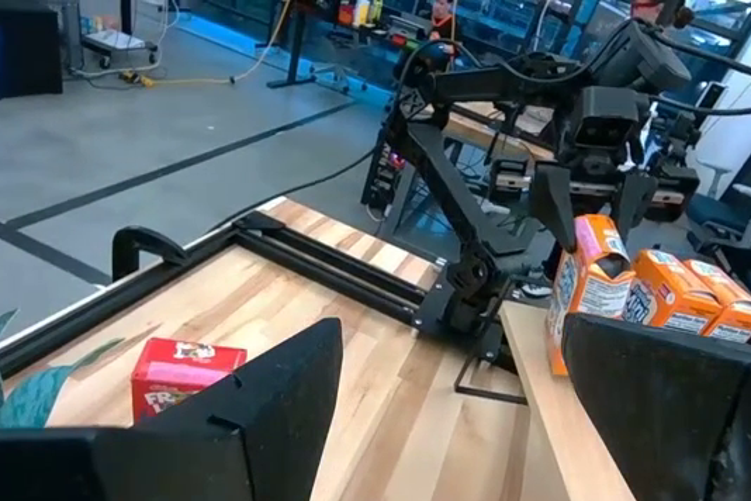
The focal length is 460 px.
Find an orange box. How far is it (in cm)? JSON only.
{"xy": [594, 275], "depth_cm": 36.9}
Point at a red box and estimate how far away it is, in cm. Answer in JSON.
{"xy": [182, 366], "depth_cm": 33.3}
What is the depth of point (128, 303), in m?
0.52
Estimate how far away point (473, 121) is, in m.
1.68
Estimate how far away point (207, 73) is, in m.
3.83
